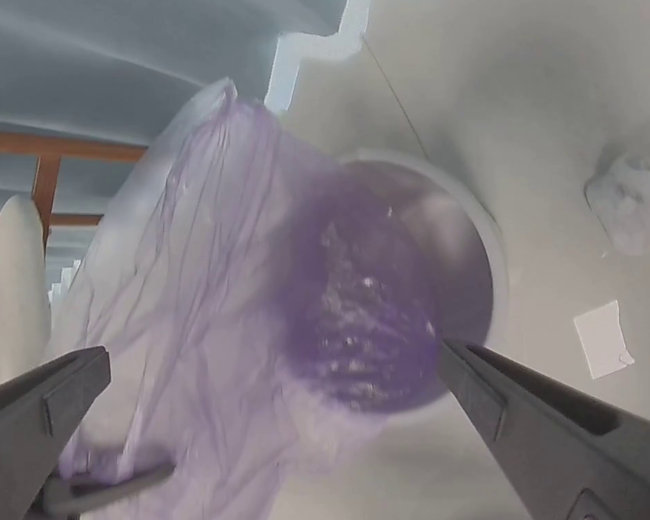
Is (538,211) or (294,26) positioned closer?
(538,211)

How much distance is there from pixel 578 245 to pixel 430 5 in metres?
0.41

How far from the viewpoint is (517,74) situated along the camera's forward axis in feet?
1.35

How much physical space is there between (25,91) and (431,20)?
2.173 ft

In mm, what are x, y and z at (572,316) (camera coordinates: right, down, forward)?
(306, 81, 409)

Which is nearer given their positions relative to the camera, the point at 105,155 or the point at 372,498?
the point at 105,155

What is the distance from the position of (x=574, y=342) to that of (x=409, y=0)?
1.800 feet

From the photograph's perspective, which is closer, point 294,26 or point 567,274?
point 567,274

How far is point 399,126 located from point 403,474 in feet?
1.89

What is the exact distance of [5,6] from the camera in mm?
277

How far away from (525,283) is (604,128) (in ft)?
0.70

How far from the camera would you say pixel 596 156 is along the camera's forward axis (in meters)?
0.37

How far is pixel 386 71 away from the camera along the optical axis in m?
0.52

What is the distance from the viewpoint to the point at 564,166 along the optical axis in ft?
1.30

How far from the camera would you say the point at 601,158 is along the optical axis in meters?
0.37

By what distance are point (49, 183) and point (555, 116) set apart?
2.223 ft

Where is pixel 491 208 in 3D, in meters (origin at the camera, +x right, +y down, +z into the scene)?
(0.222, -0.062, 0.456)

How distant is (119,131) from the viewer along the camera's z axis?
575 mm

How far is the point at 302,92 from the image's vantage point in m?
0.60

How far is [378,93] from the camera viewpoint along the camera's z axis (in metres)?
0.53

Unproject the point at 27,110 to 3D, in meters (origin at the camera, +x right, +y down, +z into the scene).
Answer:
(-0.486, -0.223, 0.425)
